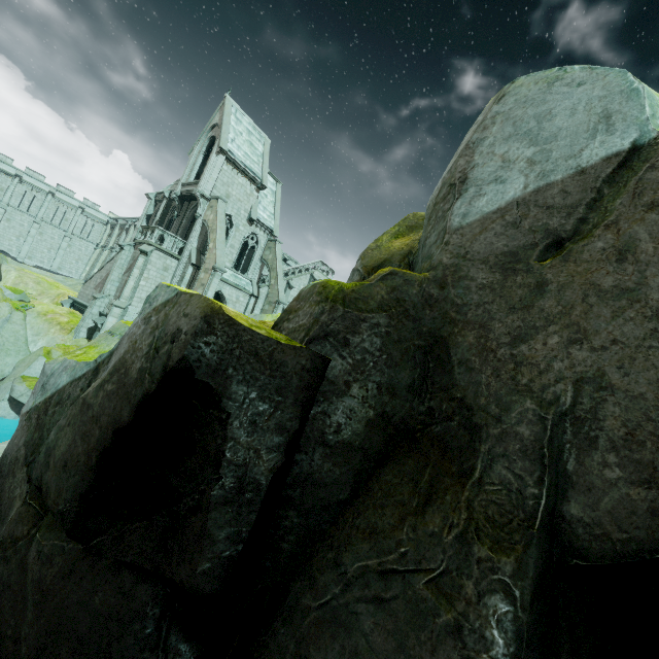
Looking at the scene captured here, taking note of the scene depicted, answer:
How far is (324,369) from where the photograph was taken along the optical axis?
295 centimetres

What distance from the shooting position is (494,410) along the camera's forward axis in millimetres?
2445

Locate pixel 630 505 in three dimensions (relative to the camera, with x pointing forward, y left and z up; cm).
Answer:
(201, -184, -107)

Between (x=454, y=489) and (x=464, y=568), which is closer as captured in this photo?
(x=464, y=568)

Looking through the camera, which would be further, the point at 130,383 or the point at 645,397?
the point at 130,383

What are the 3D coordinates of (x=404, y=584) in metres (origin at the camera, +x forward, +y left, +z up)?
(2.29, -0.52, -1.77)

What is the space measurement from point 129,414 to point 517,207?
389cm

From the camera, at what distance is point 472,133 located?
3.79 metres

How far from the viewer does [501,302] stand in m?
2.73

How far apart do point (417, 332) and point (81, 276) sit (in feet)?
206

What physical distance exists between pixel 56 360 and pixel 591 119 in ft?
22.1

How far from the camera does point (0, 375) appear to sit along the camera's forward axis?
819 inches

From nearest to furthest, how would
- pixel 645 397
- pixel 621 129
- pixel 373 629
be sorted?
1. pixel 645 397
2. pixel 373 629
3. pixel 621 129

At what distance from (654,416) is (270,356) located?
2.64 meters

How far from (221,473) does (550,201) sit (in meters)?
3.63

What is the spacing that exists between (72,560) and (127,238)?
53.4 metres

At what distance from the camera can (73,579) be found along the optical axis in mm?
2809

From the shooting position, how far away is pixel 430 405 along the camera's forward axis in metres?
2.92

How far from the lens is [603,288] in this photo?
238cm

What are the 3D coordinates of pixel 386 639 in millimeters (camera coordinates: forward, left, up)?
(2217, -384, -2089)

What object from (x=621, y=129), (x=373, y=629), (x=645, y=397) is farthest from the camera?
(x=621, y=129)

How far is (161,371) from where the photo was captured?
263cm

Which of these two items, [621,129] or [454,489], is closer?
[454,489]
